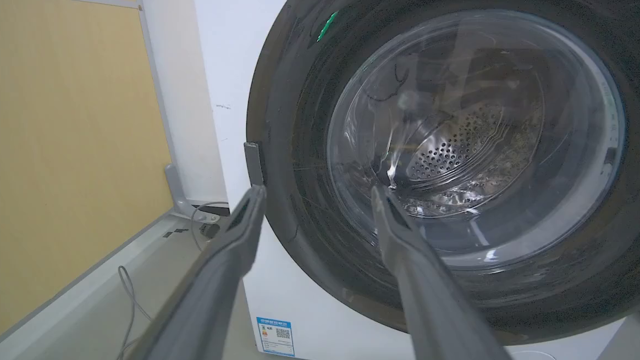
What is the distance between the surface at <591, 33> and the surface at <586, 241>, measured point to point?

9.5 in

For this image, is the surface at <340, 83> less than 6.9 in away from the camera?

no

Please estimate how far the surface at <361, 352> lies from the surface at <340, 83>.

18.8 in

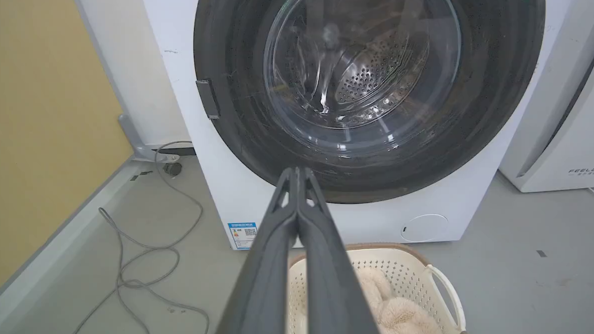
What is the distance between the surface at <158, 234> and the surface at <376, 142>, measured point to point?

28.5 in

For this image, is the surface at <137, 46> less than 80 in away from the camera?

yes

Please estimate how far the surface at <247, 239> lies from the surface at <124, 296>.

13.9 in

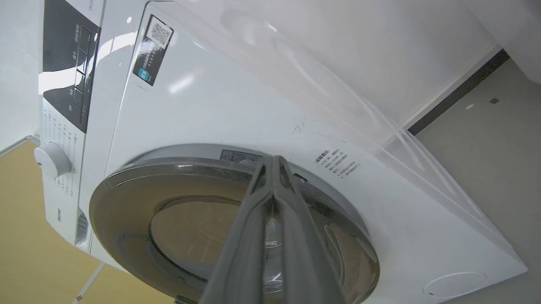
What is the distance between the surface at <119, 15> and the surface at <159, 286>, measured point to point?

21.3 in

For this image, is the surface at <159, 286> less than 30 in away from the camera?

yes

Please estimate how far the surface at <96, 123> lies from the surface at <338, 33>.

25.2 in

